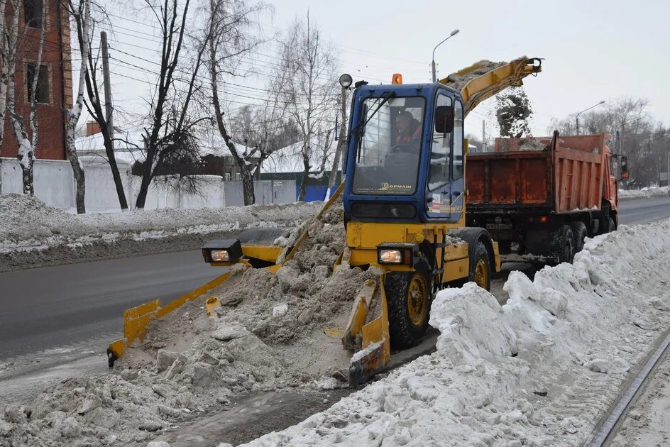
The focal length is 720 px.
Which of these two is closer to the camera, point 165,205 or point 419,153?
point 419,153

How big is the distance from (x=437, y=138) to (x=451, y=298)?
2.26 m

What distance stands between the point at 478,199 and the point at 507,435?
9.02m

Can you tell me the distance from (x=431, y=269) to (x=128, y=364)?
3478mm

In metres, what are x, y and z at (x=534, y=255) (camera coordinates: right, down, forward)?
(3.72, 0.60, 13.31)

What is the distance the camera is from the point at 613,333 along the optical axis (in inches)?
320

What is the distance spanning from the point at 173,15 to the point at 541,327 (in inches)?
795

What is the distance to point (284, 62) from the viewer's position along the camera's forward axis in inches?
1340

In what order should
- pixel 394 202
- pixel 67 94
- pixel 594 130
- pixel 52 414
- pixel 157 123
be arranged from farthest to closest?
1. pixel 594 130
2. pixel 67 94
3. pixel 157 123
4. pixel 394 202
5. pixel 52 414

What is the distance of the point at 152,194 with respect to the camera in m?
32.9

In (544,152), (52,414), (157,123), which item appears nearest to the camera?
(52,414)

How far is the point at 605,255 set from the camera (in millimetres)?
11754

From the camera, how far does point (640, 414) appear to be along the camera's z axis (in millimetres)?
5544

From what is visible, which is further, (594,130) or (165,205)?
(594,130)

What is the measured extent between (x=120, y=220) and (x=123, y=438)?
16305mm

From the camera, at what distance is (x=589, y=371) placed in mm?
6658

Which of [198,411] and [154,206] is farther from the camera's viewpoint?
[154,206]

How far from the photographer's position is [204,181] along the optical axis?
33.8 m

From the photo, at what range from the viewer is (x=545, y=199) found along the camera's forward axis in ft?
42.4

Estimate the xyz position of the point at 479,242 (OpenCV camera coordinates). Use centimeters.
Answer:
(194, 25, 964)

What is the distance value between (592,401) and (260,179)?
4279 cm

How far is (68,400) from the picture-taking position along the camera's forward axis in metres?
5.31

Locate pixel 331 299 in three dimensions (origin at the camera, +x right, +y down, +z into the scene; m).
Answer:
(-0.03, 0.79, 7.46)
